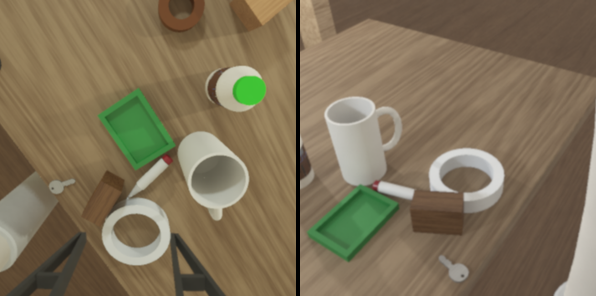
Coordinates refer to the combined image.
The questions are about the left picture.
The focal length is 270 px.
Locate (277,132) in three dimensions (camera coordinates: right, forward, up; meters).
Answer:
(0.187, 0.387, 0.023)

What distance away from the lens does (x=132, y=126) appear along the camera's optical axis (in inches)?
15.05

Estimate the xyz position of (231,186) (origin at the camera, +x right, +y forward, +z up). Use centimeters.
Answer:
(10.0, 32.2, -4.6)

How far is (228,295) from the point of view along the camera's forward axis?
0.46 meters

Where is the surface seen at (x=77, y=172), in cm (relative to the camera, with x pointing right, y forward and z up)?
(-10.8, 40.4, -3.7)

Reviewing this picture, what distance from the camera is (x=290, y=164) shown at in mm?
399

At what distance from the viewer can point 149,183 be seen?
40.8cm

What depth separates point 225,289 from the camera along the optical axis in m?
0.46

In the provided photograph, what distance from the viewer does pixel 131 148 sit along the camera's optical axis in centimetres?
39.1

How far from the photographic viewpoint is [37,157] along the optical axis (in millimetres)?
398

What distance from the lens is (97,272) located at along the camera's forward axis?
1.23 meters

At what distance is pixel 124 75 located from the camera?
367 millimetres
